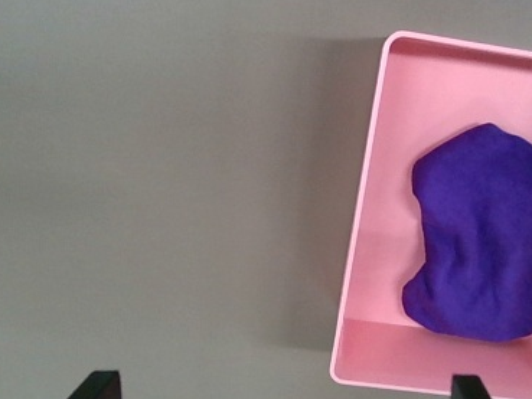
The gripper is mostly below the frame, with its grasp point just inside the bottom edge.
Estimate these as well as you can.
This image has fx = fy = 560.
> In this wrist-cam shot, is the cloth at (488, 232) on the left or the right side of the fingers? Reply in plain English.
Relative to the gripper, the cloth at (488, 232) is on the right.
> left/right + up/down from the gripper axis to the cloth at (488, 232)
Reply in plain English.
The in-plane displacement from the gripper axis to the cloth at (488, 232) amounts to 0.174 metres right and 0.035 metres down.
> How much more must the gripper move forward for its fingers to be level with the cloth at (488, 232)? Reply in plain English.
In the pointing direction, the distance still to close between the jaws and the cloth at (488, 232) is 0.394 metres.
